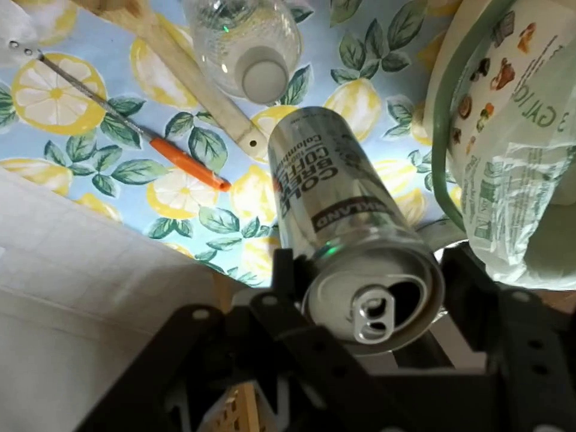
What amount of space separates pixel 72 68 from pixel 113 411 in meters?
0.38

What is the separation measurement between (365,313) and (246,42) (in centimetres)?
15.3

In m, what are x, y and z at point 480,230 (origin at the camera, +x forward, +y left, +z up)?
(0.367, -0.161, -0.012)

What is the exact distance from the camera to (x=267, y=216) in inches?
21.90

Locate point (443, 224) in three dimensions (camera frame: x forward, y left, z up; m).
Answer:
(0.643, -0.227, -0.013)

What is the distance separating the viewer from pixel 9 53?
36.0cm

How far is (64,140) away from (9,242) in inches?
47.34

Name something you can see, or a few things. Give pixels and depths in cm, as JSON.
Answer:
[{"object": "bottle", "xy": [245, 36], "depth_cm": 23.4}, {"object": "orange-handled utensil", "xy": [185, 162], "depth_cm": 45.9}]

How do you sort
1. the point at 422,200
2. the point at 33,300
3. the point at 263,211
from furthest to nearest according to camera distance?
the point at 33,300 → the point at 422,200 → the point at 263,211

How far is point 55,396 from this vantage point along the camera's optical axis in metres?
1.42

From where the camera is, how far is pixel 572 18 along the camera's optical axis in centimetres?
30.9

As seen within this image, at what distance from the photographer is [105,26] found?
1.216 ft

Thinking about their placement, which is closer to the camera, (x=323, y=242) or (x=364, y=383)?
(x=364, y=383)

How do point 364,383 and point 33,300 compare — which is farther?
point 33,300

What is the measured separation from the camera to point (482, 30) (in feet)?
1.23

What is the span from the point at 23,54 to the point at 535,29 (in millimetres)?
408

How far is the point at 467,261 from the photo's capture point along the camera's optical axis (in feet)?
0.48

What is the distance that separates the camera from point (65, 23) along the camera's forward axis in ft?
1.19
